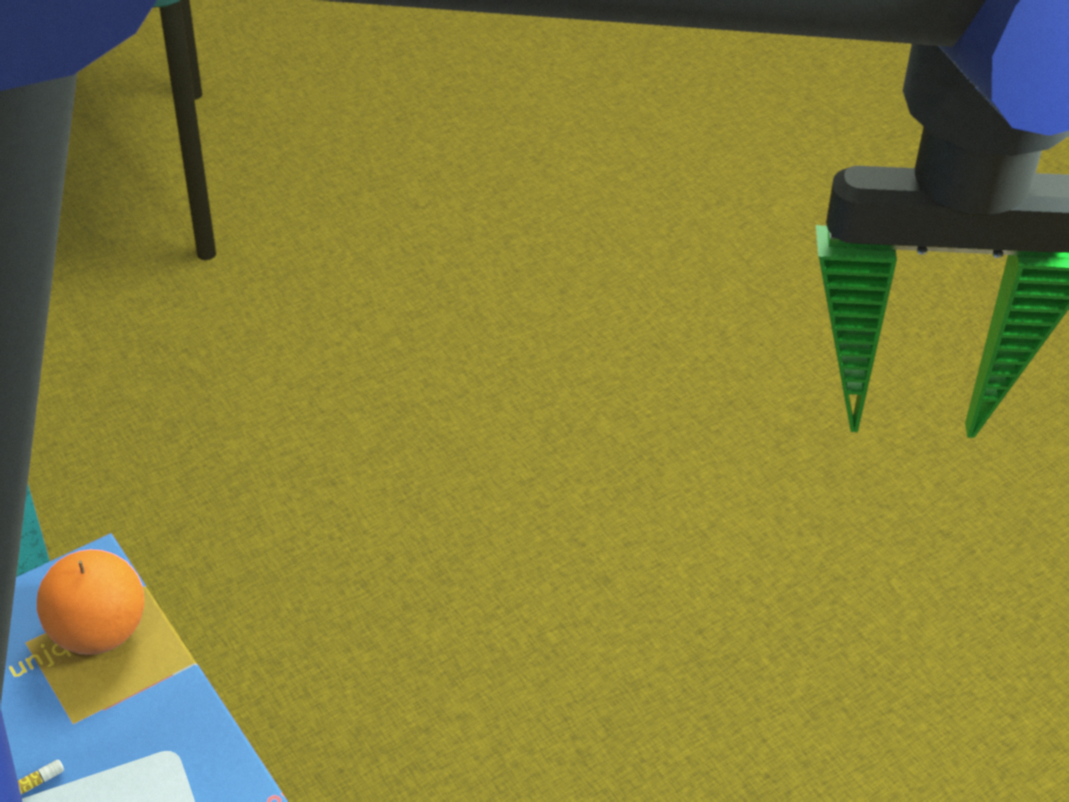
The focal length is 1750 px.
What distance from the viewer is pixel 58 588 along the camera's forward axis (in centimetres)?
102.6

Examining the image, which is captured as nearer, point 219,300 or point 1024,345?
point 1024,345

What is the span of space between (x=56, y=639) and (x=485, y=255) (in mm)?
1565

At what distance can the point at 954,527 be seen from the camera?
221.8 centimetres

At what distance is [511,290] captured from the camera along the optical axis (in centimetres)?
249.5

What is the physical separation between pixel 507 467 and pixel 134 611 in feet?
4.08

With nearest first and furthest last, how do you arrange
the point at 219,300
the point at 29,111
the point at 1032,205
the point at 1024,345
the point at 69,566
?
the point at 29,111
the point at 1032,205
the point at 1024,345
the point at 69,566
the point at 219,300

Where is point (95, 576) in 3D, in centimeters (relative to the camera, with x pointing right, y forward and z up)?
(-25.7, 102.9, -10.3)

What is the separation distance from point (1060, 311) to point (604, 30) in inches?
86.55

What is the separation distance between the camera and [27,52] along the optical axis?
48.8 cm

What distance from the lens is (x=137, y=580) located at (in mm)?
1049

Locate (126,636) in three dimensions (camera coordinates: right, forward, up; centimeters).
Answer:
(-24.3, 104.5, -14.0)

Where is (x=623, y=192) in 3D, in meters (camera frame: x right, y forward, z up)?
(0.134, 2.647, 0.314)

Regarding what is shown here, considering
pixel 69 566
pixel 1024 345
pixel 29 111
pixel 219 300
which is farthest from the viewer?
pixel 219 300

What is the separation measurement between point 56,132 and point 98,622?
0.54 metres

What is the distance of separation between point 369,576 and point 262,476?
216 mm

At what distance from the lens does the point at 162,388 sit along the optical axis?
7.693 ft

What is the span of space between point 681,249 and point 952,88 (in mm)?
1862

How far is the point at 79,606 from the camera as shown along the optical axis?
102.0 cm

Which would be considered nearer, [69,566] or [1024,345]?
[1024,345]

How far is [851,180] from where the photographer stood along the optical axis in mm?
775

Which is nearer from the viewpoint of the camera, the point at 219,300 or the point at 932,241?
the point at 932,241

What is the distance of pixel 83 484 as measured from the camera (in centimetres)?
222.8
